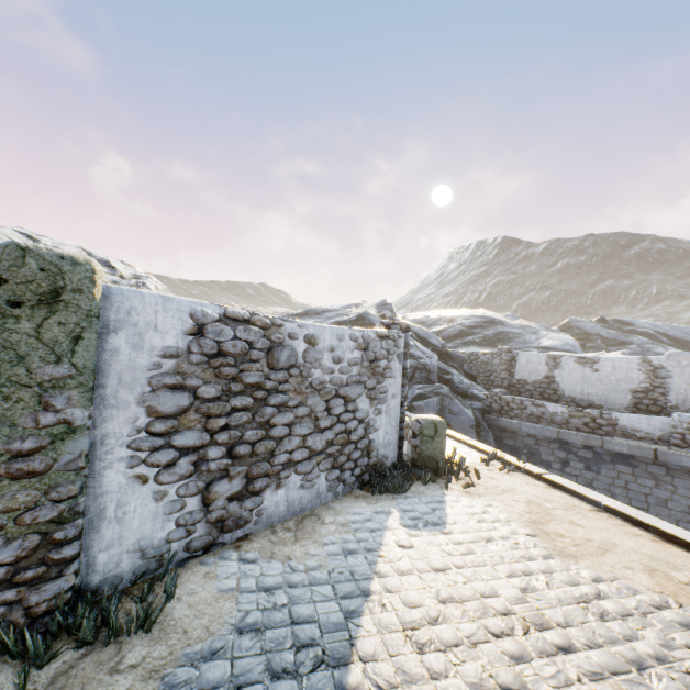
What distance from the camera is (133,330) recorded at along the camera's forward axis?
3543 millimetres

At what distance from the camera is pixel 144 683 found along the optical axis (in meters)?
2.58

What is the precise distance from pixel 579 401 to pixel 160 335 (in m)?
15.7

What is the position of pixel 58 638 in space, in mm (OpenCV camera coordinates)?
(-2362, 2431, 2921)

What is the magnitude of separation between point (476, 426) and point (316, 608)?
13.5m

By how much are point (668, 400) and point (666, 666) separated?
1251 cm

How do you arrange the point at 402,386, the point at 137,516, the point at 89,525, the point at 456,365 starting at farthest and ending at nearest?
the point at 456,365 > the point at 402,386 > the point at 137,516 > the point at 89,525

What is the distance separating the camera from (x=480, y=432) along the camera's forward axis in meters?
15.2

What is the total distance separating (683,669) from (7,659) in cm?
548

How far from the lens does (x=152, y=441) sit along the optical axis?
12.2 ft

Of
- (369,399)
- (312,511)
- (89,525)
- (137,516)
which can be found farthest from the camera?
(369,399)

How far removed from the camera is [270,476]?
492 centimetres

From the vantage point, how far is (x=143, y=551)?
3.68 m

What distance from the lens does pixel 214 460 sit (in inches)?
168

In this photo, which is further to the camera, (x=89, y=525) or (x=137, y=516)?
(x=137, y=516)

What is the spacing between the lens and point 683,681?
9.36ft

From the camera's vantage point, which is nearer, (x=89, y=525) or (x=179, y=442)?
(x=89, y=525)

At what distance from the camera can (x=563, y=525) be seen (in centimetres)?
549

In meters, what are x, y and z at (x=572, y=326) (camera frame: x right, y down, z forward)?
(21.67, -1.66, 33.26)

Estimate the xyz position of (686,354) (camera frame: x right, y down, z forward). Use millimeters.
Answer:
(11648, 340, 11924)

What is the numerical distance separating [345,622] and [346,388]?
3.39 metres

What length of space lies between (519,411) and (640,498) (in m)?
4.74

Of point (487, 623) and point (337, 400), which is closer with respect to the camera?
point (487, 623)
